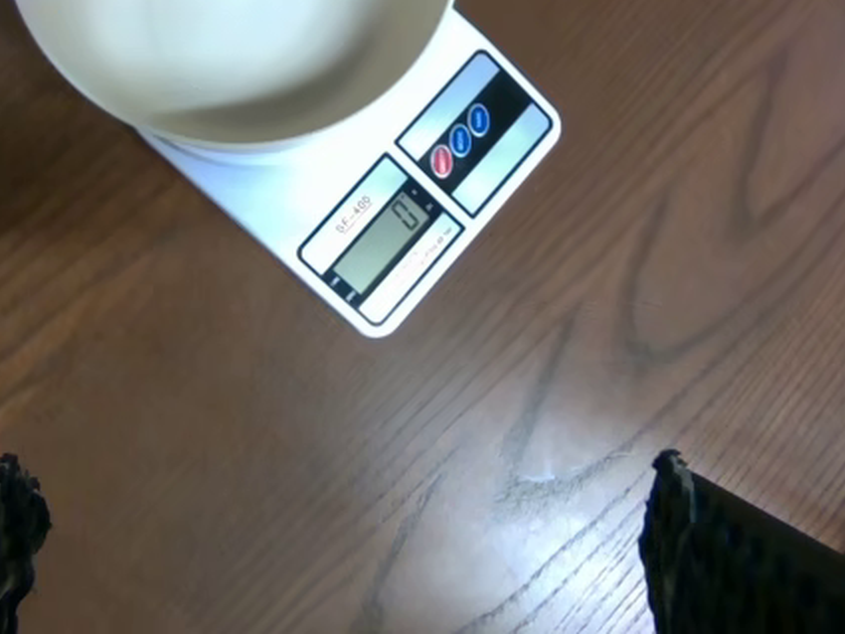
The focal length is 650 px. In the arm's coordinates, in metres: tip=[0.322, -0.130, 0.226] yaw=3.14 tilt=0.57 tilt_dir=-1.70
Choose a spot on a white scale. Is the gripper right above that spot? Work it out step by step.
White scale: pixel (368, 203)
Where the gripper would land: (309, 392)
Error right in the picture ≈ 0.028 m
Error up in the picture ≈ 0.092 m
Picture right, in the arm's axes = (cos(yaw), sin(yaw)) = (cos(3.14), sin(3.14)) = (-1.000, 0.002)
Picture up, in the arm's axes = (-sin(yaw), cos(yaw)) = (-0.002, -1.000)
Move = error right * picture right + error up * picture up = 0.028 * (-1.000, 0.002) + 0.092 * (-0.002, -1.000) = (-0.028, -0.092) m
New position = tip + move = (0.322, -0.130) + (-0.028, -0.092) = (0.294, -0.222) m
Length of the move = sqrt((-0.028)^2 + (-0.092)^2) = 0.096 m
Lined up (within 0.02 m)? 0.096 >= 0.02, so no
